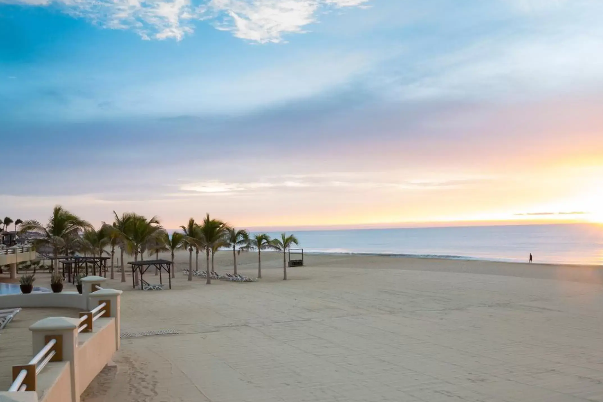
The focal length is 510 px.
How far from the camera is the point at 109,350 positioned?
9.46m

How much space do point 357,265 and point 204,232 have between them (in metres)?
15.1

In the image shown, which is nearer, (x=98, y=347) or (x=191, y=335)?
(x=98, y=347)

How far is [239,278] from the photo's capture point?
32109 mm

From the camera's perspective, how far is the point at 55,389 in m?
5.33

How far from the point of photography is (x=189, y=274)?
35550 mm

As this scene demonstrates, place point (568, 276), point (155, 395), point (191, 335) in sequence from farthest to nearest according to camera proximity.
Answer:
point (568, 276), point (191, 335), point (155, 395)

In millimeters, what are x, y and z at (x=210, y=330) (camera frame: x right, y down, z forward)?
(-2346, 3376, 13320)

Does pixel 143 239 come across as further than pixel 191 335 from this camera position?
Yes

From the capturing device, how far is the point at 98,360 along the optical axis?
8.38 metres

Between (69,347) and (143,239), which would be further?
(143,239)

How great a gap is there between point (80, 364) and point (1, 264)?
27780mm

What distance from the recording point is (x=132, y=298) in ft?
71.9

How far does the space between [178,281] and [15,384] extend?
30.1 meters

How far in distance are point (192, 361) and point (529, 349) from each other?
6.82 meters

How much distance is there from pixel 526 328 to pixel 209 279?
22.6 metres

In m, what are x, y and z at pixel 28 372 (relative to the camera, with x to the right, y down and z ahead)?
(-2.39, 1.52, 4.65)

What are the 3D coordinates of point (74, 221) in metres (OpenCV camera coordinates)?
(-14.03, 1.36, 33.16)

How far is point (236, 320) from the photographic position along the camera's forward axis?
49.1ft

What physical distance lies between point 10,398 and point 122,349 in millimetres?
7869

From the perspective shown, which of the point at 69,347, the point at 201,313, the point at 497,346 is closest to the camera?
the point at 69,347

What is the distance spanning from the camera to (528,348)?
1027 centimetres

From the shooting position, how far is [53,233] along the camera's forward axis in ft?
106
